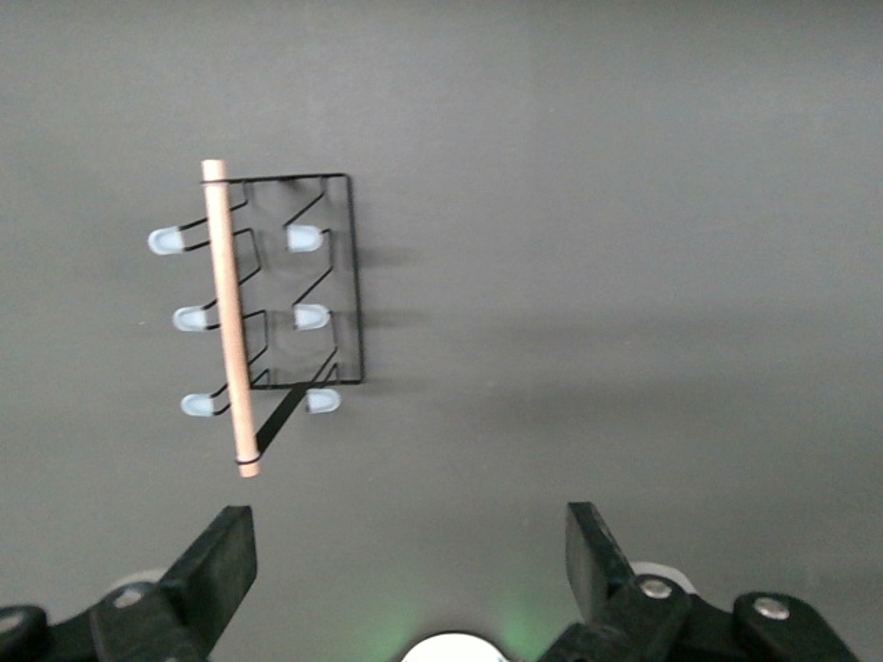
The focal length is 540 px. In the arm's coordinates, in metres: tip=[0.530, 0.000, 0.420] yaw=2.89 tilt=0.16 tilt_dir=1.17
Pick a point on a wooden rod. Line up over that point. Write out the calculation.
Wooden rod: pixel (213, 168)
Where the gripper would land: (444, 300)
Gap right in the picture ~ -0.157 m
Gap up in the picture ~ 0.128 m
Picture right, in the arm's axes = (cos(yaw), sin(yaw)) = (cos(2.89), sin(2.89)) = (-0.969, 0.249)
Picture up, in the arm's axes = (-sin(yaw), cos(yaw)) = (-0.249, -0.969)
Move = gap right * picture right + gap up * picture up = -0.157 * (-0.969, 0.249) + 0.128 * (-0.249, -0.969) = (0.120, -0.163) m
New position = tip + move = (0.530, 0.000) + (0.120, -0.163) = (0.650, -0.163) m
Distance to move = sqrt(0.120**2 + (-0.163)**2) = 0.202 m
Already lined up (within 0.02 m)? 0.202 >= 0.02, so no
